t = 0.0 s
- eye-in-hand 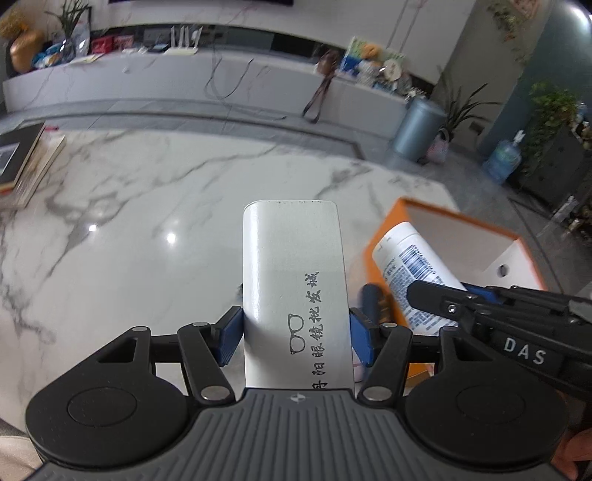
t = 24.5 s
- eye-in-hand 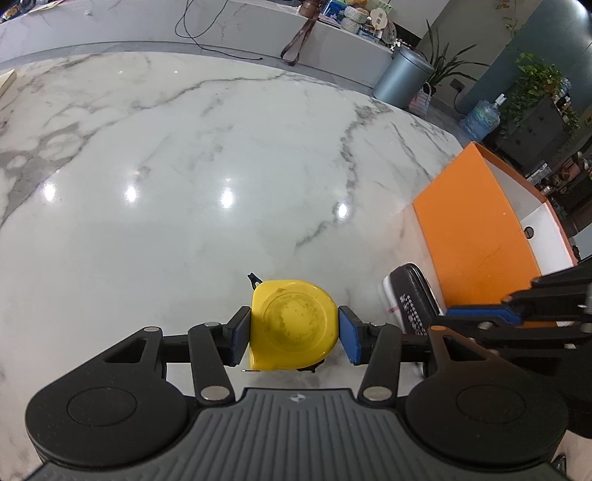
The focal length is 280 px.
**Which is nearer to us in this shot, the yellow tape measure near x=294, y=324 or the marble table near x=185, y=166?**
The yellow tape measure

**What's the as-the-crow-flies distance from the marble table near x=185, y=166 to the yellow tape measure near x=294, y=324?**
173 millimetres

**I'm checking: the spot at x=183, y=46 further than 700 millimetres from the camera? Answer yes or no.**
Yes

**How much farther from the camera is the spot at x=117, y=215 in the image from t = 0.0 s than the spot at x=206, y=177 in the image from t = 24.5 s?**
115 millimetres

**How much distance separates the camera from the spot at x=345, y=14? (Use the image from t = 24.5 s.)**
1213 millimetres

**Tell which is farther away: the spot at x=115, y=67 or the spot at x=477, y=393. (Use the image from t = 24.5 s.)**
The spot at x=115, y=67

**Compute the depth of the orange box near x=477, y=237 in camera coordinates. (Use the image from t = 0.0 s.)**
396 millimetres

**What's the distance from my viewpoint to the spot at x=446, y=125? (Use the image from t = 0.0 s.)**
1718 millimetres

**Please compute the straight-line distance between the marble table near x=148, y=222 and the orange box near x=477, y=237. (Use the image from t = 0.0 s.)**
517 millimetres

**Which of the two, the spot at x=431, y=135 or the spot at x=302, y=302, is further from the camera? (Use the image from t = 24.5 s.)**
The spot at x=431, y=135

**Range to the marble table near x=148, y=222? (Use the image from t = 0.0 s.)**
353 millimetres

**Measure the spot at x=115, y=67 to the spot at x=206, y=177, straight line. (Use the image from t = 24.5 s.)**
266 millimetres

